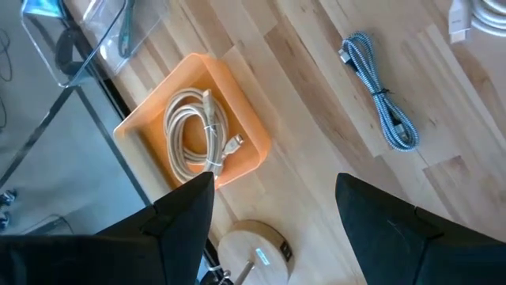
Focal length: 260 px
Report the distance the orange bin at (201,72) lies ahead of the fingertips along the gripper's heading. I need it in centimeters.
33.1
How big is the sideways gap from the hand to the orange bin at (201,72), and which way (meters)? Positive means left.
0.098
